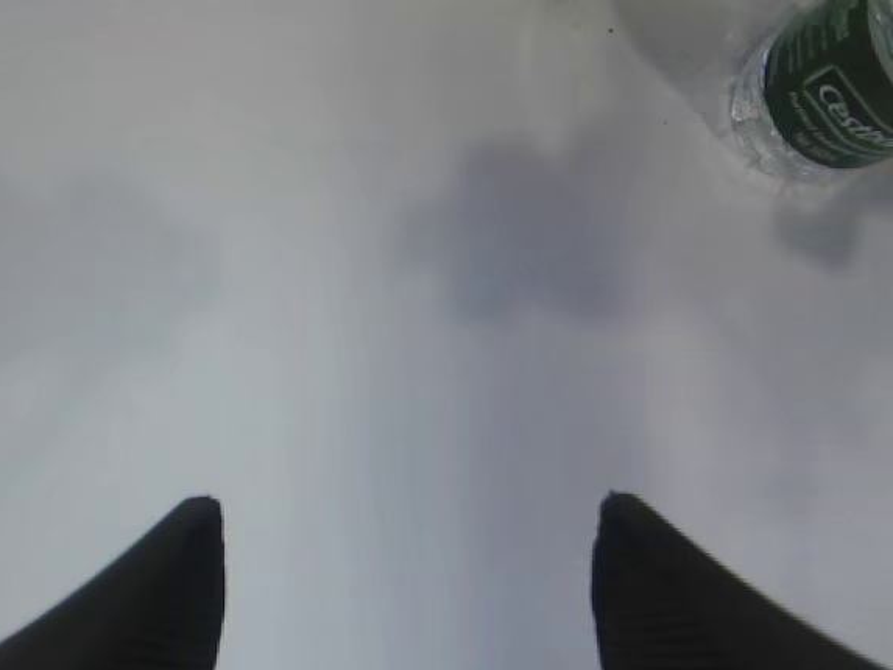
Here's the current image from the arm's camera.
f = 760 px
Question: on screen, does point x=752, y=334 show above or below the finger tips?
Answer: above

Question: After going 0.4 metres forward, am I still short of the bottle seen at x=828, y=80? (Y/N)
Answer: N

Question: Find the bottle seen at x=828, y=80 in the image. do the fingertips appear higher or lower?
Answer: lower

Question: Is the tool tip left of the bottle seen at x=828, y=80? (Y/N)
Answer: Y

